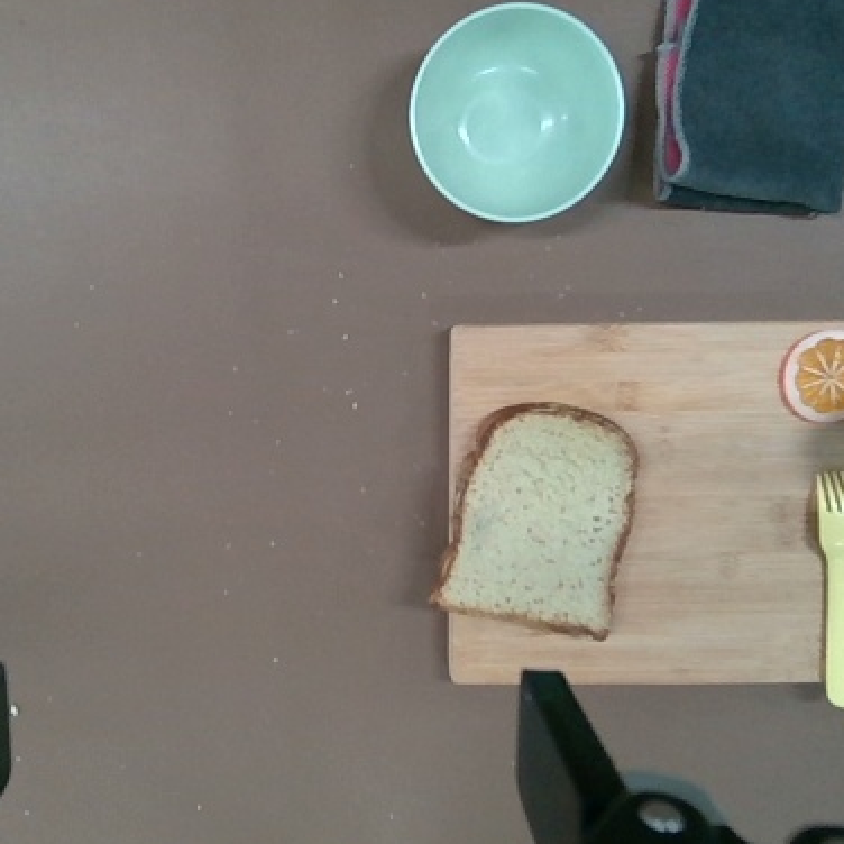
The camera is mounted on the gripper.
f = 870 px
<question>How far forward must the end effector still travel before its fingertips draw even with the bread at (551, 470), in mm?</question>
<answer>Something like 366 mm.</answer>
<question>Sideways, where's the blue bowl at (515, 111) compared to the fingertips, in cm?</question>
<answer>Should be 12.6 cm to the right.</answer>
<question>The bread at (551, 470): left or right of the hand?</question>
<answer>Right, that's it.</answer>
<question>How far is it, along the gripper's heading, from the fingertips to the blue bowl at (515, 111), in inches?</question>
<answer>I'd say 14.9 in.</answer>
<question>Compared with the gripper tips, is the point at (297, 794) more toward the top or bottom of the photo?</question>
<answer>The point at (297, 794) is closer to the bottom edge than the gripper tips.</answer>
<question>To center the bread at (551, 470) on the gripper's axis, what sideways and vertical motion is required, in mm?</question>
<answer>The gripper should go 151 mm to the right and 42 mm down.</answer>
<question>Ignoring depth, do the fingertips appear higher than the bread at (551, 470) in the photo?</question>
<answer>No.</answer>
